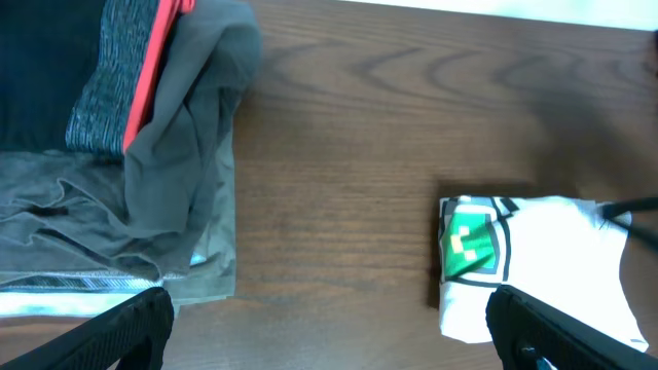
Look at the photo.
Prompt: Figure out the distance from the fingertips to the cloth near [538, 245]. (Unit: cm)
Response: 29.8 centimetres

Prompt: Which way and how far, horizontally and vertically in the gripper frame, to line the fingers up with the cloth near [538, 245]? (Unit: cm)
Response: right by 19.7 centimetres, then down by 11.8 centimetres

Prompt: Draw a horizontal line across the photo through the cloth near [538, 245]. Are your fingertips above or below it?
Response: below

